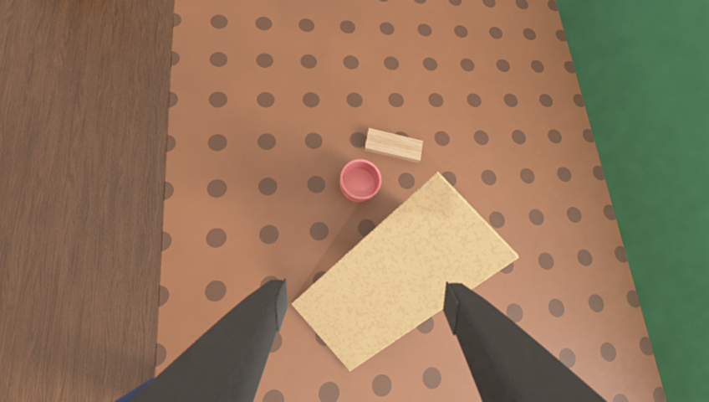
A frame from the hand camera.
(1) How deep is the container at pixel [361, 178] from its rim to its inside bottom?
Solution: 19 mm
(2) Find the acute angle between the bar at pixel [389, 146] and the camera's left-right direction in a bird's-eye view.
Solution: 10 deg
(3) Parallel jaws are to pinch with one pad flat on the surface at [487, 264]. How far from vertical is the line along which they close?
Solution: 39 deg
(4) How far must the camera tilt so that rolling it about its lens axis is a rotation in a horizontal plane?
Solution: 16 deg
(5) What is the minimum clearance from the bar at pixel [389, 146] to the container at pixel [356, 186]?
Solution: 22 mm
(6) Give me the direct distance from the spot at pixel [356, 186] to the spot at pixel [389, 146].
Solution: 62 mm
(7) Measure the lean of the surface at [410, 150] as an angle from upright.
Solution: 90 deg
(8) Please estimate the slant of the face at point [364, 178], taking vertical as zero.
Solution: 90 deg
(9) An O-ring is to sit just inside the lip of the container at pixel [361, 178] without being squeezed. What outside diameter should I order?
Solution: 41 mm
